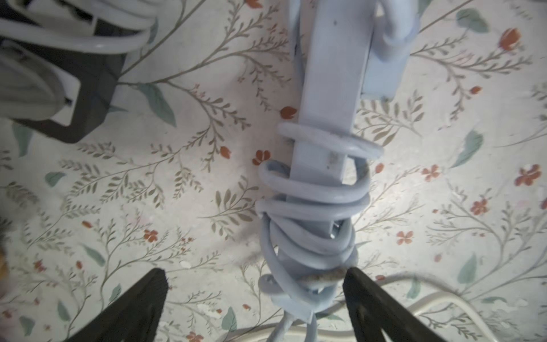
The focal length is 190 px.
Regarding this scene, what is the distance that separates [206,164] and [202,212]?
4.1 centimetres

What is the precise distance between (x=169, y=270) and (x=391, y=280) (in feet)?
0.671

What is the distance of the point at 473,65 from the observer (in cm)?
11.9

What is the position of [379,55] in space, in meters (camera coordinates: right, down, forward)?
(0.056, -0.050, 0.090)

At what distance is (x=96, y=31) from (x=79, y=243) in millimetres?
184

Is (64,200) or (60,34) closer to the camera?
(60,34)

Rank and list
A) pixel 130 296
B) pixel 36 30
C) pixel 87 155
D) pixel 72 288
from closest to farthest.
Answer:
1. pixel 130 296
2. pixel 36 30
3. pixel 87 155
4. pixel 72 288

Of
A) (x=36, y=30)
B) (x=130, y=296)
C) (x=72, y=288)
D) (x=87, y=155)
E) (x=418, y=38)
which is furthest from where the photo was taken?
(x=72, y=288)

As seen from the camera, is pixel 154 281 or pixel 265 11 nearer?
pixel 154 281

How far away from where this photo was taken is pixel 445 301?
16.9 cm

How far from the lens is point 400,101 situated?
0.128m

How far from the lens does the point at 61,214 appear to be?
17.8 cm

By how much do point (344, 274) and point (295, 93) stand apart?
106mm

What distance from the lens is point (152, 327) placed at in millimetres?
84

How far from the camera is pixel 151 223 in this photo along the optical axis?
17.2 cm

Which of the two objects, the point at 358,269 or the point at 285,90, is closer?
the point at 358,269

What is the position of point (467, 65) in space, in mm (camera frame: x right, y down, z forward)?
(130, -60, 119)

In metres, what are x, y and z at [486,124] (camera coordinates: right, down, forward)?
(0.152, -0.028, 0.127)

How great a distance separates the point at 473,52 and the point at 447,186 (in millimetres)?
83

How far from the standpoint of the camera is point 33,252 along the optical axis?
0.641 ft

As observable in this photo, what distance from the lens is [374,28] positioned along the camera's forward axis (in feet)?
0.275

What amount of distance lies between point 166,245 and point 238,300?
8.6 cm

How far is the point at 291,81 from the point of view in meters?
0.130
